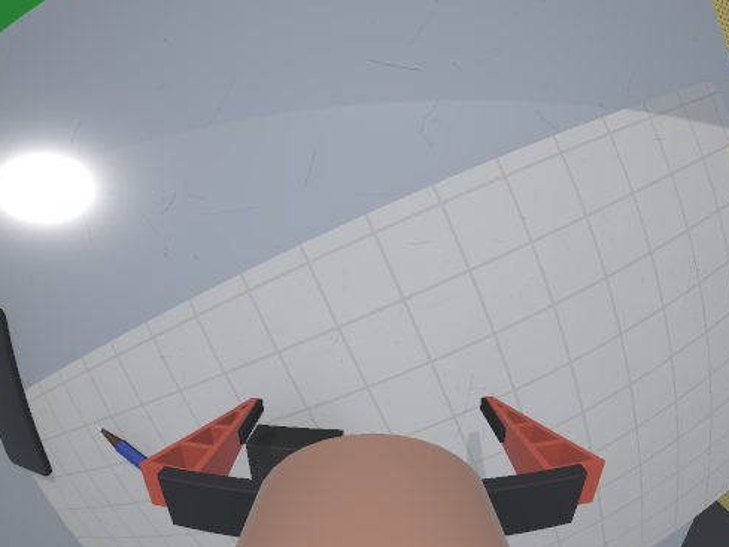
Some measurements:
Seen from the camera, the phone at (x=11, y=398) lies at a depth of 195 mm.
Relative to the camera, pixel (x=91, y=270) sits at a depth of 184 mm.
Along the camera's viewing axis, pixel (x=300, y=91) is 165 mm out.
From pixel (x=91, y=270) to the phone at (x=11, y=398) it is 158 mm.
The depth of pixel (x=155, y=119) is 171 mm.
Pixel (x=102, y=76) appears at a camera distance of 170 mm.
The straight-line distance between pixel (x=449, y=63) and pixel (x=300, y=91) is 73 mm.
